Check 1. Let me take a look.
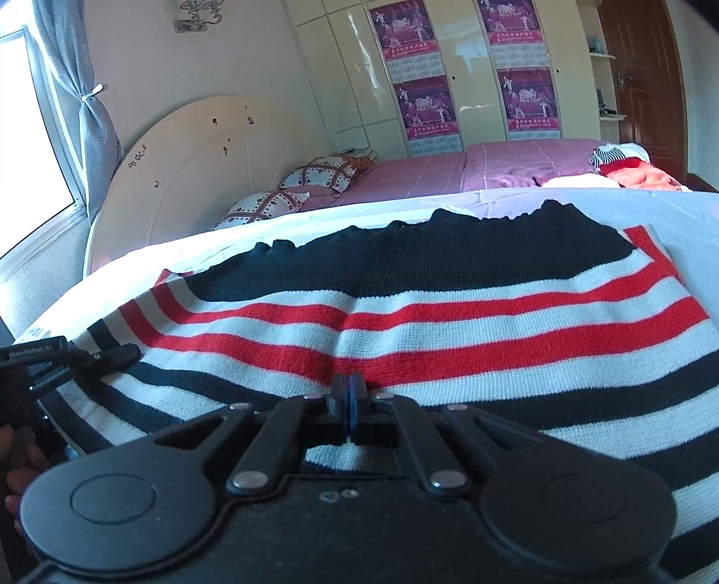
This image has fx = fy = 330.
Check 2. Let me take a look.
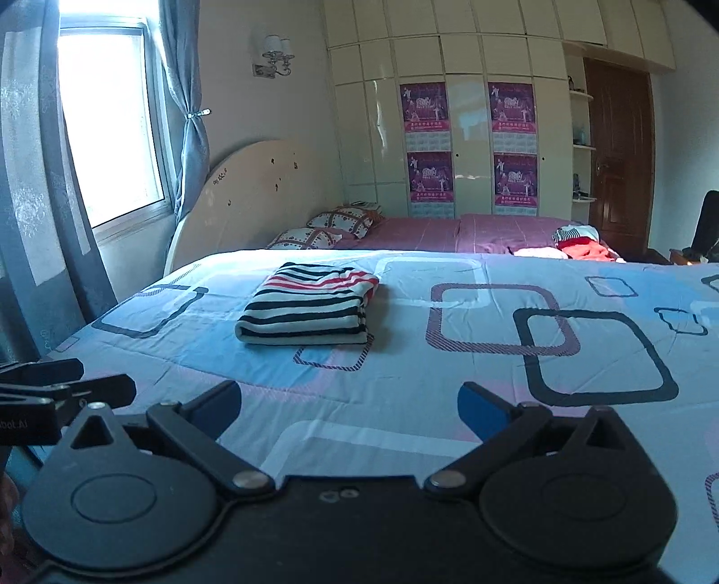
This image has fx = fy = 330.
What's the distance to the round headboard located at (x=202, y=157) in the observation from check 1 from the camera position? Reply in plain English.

The distance from the camera to the round headboard located at (x=202, y=157) in the observation from check 1 is 1.3m.

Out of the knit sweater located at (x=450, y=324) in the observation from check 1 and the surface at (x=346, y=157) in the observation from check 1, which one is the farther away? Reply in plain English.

Comparing the knit sweater located at (x=450, y=324) in the observation from check 1 with the surface at (x=346, y=157) in the observation from check 1, the object at greater depth is the surface at (x=346, y=157) in the observation from check 1.

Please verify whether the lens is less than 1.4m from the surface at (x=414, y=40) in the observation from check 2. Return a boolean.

False

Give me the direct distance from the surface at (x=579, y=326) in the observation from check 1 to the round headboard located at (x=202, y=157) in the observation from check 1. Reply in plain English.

Taking depth into account, the surface at (x=579, y=326) in the observation from check 1 and the round headboard located at (x=202, y=157) in the observation from check 1 are 1.6m apart.

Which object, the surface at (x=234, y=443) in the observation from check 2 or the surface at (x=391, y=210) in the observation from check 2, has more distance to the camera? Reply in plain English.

Ranking the surface at (x=234, y=443) in the observation from check 2 and the surface at (x=391, y=210) in the observation from check 2 by depth, the farther comes out as the surface at (x=391, y=210) in the observation from check 2.

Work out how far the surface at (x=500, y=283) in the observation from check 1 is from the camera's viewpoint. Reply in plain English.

The z-distance from the camera to the surface at (x=500, y=283) in the observation from check 1 is 0.2m.

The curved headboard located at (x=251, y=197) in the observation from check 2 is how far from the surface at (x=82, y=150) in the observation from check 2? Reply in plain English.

The actual distance between the surface at (x=82, y=150) in the observation from check 2 and the curved headboard located at (x=251, y=197) in the observation from check 2 is close to 1.0m.

